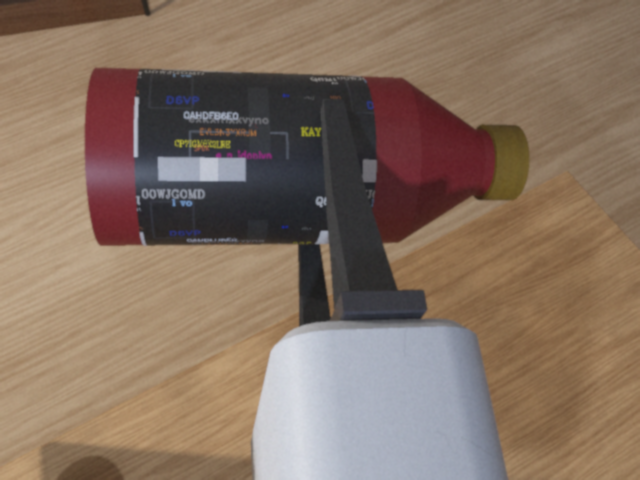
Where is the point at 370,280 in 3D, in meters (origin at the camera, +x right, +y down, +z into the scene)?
(0.013, 0.010, 0.169)

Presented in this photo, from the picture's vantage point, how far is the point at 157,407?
0.55m

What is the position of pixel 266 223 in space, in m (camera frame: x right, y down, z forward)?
(-0.018, -0.006, 0.228)

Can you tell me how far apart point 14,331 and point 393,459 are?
142.8cm

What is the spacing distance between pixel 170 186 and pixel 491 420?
0.401ft

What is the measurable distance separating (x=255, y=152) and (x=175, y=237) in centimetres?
4.2

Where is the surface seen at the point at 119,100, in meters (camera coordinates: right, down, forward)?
(-0.064, -0.045, 0.212)

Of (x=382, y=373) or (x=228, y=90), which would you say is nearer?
(x=382, y=373)

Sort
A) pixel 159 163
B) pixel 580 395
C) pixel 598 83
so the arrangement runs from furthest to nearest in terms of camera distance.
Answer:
pixel 598 83, pixel 580 395, pixel 159 163

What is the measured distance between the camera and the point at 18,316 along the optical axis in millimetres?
1414

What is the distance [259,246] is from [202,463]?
38.99 inches

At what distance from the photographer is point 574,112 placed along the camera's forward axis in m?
1.69

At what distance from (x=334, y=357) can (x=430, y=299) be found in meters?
0.46

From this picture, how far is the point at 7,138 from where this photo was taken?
1.64 m

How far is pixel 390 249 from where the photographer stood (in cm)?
149.8

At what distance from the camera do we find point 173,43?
1.80 meters

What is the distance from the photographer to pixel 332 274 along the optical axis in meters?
0.19

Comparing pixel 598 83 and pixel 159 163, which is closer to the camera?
pixel 159 163

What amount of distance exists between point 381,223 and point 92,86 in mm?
107

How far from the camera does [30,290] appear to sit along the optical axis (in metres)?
1.44

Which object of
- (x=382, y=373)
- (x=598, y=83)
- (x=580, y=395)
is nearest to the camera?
(x=382, y=373)

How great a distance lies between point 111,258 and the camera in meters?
1.48

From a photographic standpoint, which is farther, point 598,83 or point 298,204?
point 598,83
